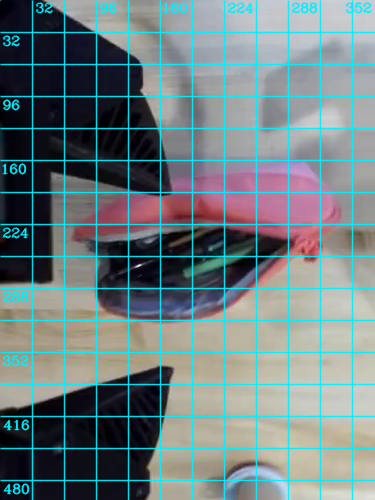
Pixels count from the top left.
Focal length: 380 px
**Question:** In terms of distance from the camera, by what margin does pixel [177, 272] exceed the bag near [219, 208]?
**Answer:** 0.069 metres.

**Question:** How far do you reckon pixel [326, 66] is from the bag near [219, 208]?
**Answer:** 0.166 metres.

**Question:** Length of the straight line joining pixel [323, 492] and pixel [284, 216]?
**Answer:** 0.370 metres.

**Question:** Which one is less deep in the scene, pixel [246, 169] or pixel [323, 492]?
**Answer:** Pixel [246, 169].

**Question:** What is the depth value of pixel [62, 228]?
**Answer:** 0.397 metres.

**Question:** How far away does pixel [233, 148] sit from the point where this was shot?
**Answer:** 0.363 metres.

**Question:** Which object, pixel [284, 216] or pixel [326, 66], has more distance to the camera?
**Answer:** Pixel [326, 66].

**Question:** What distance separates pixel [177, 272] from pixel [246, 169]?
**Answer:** 0.117 metres.

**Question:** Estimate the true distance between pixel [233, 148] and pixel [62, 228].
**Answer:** 0.191 metres.

